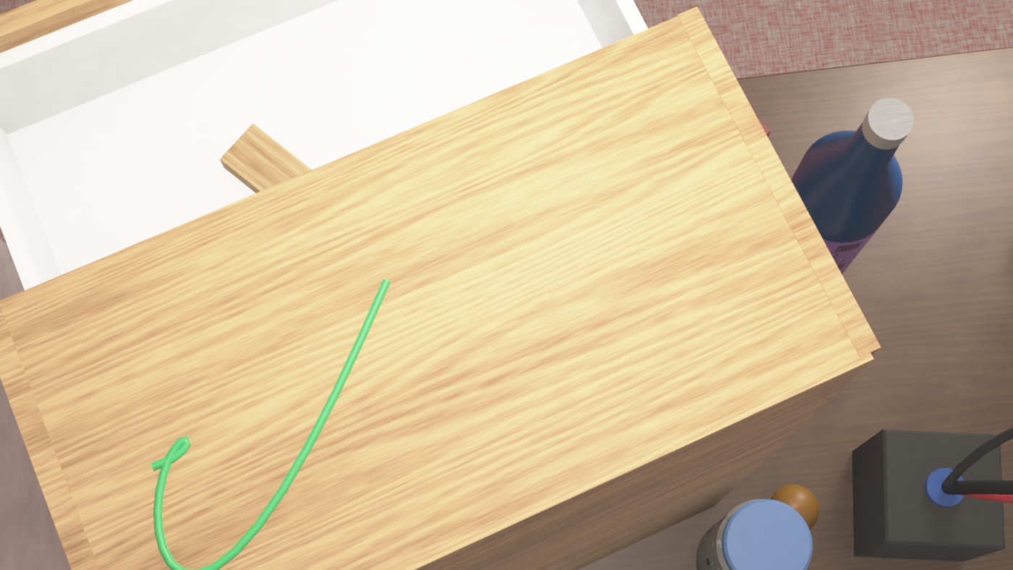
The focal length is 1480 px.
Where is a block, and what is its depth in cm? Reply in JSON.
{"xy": [260, 160], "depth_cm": 80.9}
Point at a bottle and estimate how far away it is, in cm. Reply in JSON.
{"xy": [854, 179], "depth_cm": 103.4}
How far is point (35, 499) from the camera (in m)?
1.503
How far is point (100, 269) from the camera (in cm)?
70.2
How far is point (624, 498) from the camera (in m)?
0.792
